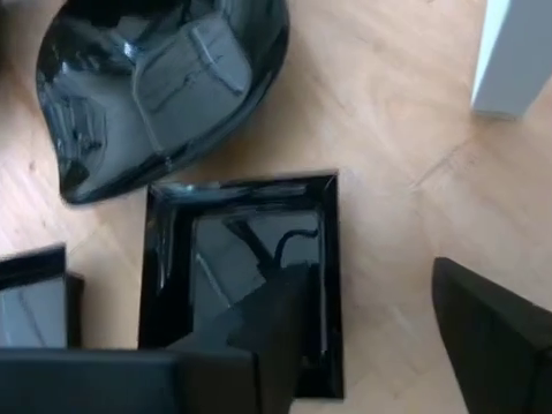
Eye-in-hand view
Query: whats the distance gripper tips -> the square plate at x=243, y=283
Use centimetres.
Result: 3.8
